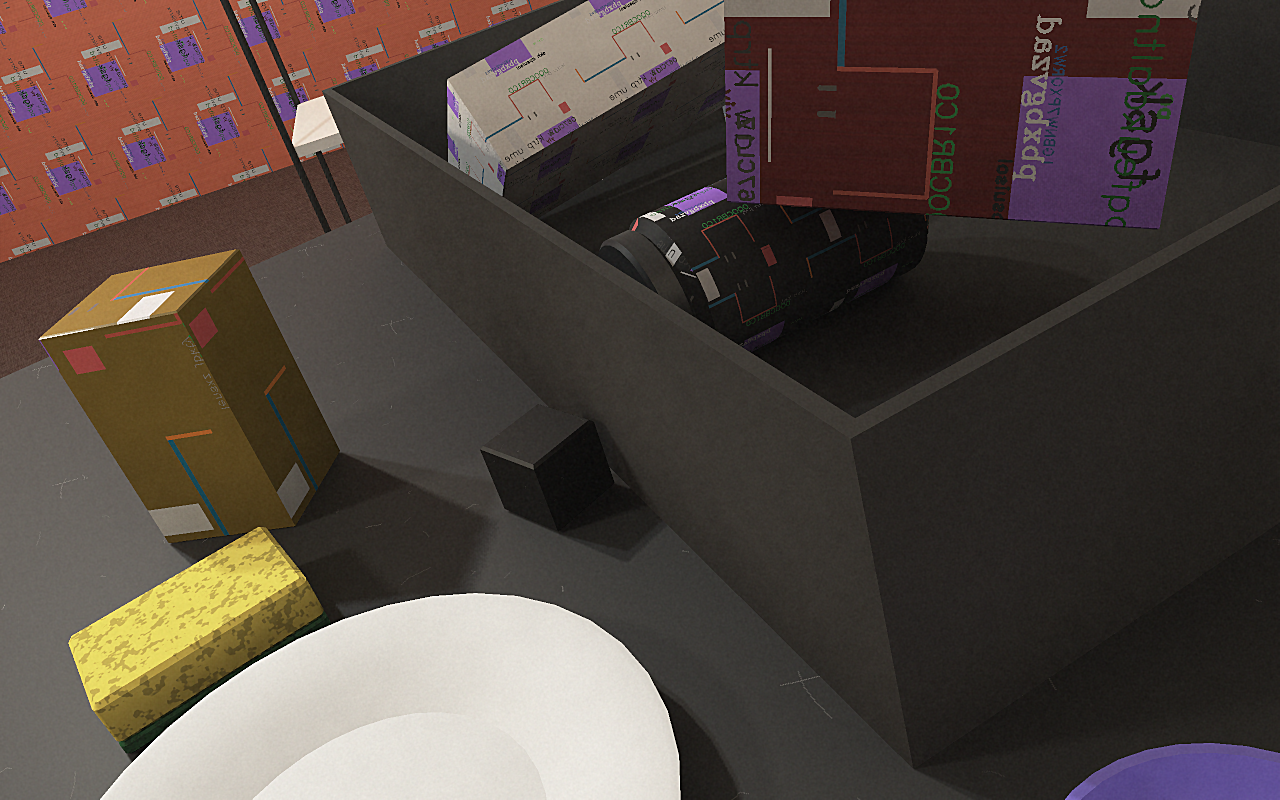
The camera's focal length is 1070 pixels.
Between the box near [585, 96] and the sponge near [193, 636], the one that lies farther from the camera is the box.
From where the picture was taken, the cube near [548, 466] is about 437 mm away.
In camera coordinates, the surface at [1044, 304] has a depth of 494 mm.
